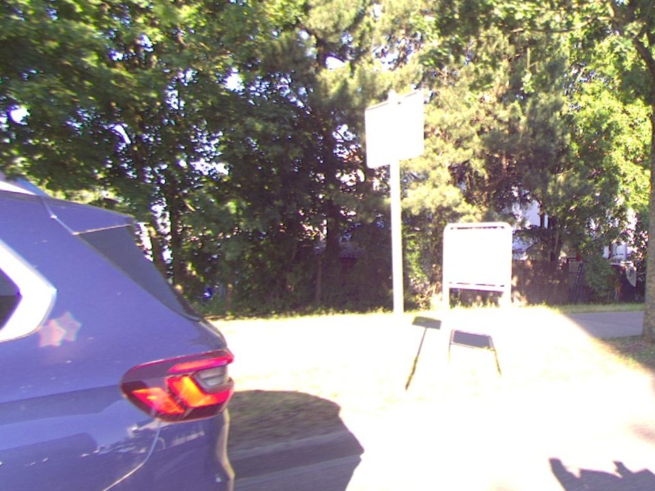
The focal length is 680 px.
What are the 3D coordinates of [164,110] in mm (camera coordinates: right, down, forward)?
(-5215, -4275, 23545)

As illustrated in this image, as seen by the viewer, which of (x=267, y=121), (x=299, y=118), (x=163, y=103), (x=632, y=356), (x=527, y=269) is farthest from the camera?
(x=527, y=269)

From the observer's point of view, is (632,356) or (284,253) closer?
(632,356)

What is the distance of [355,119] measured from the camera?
1801 cm

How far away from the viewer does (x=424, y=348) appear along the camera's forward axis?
9706 mm

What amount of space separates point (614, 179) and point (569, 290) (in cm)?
891

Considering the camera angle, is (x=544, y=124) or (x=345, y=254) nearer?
(x=544, y=124)

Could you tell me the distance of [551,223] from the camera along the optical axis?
1078 inches

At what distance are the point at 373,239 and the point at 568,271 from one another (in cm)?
1095

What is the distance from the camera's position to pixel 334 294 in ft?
70.0

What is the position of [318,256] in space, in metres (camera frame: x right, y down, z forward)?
(-0.24, 0.33, 21.36)

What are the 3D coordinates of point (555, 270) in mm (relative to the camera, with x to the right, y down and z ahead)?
(9298, 969, 26589)

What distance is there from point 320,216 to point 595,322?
7938 millimetres

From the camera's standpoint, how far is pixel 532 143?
63.5 feet

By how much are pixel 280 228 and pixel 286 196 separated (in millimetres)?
1081

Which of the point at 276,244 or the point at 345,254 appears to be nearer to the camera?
the point at 276,244

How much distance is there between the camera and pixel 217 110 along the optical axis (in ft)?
50.5

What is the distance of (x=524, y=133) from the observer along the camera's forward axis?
19.3m

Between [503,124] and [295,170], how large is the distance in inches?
263

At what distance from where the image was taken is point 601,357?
8872mm

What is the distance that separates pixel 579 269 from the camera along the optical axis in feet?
92.7

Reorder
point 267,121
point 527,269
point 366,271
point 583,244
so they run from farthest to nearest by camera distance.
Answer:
point 527,269
point 583,244
point 366,271
point 267,121

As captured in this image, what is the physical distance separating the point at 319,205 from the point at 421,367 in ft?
34.7
